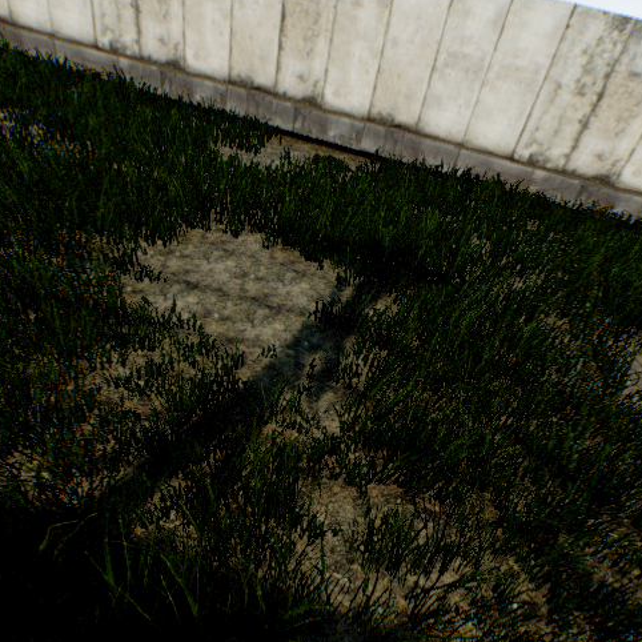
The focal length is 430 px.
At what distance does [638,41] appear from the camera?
9.06 m

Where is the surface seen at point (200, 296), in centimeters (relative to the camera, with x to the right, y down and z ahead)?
(-134, -25, 481)

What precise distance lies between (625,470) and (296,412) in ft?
8.70

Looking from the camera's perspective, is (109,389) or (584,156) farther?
(584,156)

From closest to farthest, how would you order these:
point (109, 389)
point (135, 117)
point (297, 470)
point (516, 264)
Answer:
point (297, 470), point (109, 389), point (516, 264), point (135, 117)

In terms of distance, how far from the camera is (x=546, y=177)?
1061cm

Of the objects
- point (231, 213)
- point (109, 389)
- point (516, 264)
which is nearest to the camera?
point (109, 389)

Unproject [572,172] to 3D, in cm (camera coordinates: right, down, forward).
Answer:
(603, -350, 1046)

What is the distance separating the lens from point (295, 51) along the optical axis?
1081 centimetres

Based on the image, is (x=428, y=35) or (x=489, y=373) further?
(x=428, y=35)

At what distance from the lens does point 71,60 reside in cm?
1230

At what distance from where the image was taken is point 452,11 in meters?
9.66

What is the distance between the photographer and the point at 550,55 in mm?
9542

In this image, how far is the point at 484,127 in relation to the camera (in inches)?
413

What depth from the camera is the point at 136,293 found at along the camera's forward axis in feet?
15.2

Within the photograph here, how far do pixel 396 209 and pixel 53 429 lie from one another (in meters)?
5.79

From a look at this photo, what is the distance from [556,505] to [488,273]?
142 inches

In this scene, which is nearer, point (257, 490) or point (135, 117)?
point (257, 490)

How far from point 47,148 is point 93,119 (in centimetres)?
225

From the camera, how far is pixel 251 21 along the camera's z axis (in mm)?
10755

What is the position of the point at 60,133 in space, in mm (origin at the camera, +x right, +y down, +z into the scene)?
(-4608, -3254, 7998)

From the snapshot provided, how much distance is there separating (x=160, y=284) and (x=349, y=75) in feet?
27.4

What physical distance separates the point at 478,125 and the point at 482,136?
26 centimetres
